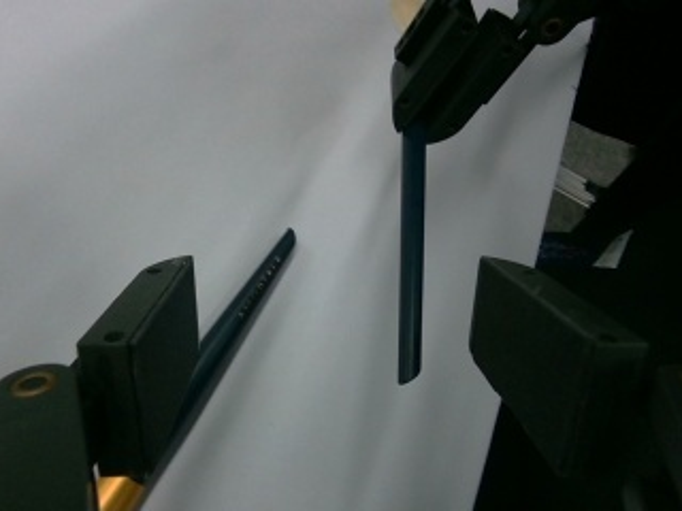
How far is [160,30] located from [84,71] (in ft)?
0.153

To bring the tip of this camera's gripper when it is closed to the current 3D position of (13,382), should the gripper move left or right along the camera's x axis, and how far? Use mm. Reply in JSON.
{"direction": "left", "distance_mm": 45}

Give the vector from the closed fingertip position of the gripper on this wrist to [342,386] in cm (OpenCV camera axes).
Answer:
(0.1, 4.0, 5.4)

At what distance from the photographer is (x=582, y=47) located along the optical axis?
13.39 inches

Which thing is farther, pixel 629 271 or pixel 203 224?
pixel 629 271

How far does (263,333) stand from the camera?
0.168 m

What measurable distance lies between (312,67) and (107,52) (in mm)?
101

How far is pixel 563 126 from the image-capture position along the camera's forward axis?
0.291 m

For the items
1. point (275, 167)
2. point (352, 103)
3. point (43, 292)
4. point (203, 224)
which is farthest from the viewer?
point (352, 103)

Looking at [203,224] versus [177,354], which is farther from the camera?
[203,224]

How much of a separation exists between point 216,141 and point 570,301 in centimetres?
16.2

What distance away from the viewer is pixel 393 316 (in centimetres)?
19.0

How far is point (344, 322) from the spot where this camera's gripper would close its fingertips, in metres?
0.070

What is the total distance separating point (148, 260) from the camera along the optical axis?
16.5 centimetres

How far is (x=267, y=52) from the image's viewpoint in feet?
0.782

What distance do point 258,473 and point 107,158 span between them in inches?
5.23

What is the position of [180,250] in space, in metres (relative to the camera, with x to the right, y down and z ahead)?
(-0.062, -0.002, 0.171)

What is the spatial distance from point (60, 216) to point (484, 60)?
153mm

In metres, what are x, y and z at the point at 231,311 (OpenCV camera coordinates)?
(-0.039, 0.020, 0.162)

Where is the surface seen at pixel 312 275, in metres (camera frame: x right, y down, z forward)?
(-0.012, 0.008, 0.186)

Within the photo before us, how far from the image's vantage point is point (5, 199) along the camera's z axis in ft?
0.515

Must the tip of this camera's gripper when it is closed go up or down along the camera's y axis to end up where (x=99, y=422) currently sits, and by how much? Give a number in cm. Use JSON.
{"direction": "down", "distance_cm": 1.8}

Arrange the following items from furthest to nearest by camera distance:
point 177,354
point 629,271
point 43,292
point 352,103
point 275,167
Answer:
point 629,271 > point 352,103 > point 275,167 > point 43,292 > point 177,354

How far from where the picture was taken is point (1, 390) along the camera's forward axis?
5.9 centimetres

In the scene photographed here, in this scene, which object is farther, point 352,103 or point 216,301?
point 352,103

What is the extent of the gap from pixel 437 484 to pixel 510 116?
0.208 m

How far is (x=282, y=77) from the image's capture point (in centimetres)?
23.3
